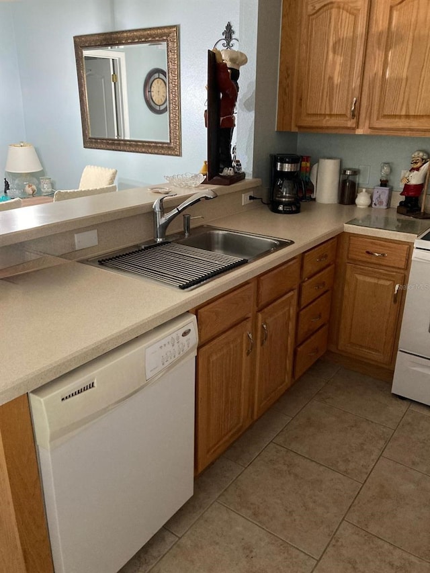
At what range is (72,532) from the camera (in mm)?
1288

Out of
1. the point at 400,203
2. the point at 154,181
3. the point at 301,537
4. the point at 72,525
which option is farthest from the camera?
the point at 154,181

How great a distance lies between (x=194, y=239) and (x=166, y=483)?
115cm

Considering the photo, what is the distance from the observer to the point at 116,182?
15.4ft

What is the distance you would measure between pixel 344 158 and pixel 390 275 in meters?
0.99

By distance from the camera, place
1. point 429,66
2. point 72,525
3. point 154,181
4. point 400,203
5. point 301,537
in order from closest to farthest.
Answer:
point 72,525 → point 301,537 → point 429,66 → point 400,203 → point 154,181

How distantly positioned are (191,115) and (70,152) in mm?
1679

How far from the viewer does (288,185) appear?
9.18 ft

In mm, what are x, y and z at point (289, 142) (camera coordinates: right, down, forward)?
(503, -970, 3201)

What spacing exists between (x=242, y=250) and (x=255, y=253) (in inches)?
3.3

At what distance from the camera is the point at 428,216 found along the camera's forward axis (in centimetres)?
274

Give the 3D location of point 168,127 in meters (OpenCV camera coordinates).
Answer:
(-0.40, -1.39, 4.16)

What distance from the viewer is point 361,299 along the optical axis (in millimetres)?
2680

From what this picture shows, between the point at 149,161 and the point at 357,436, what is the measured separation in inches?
123

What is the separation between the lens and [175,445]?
5.32 ft

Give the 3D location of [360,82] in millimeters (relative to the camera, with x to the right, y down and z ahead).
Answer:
(808, -1131, 2648)

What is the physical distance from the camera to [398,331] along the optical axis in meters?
2.60

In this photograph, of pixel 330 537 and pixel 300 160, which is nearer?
pixel 330 537

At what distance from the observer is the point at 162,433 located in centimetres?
154

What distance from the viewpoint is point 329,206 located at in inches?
121

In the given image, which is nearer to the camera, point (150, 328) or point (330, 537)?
point (150, 328)

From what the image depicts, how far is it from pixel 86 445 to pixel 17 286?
659 mm

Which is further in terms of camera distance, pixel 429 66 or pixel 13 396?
pixel 429 66
